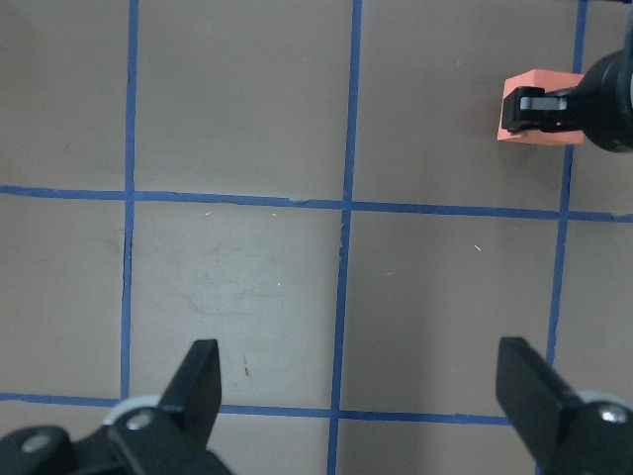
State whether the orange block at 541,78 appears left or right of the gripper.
Right!
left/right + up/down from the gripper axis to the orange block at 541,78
Right by 7.6 in; up by 5.1 in.
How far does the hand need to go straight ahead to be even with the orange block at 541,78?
Approximately 12.9 in.
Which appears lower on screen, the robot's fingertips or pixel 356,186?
The robot's fingertips.
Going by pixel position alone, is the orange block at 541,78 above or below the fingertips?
Above.
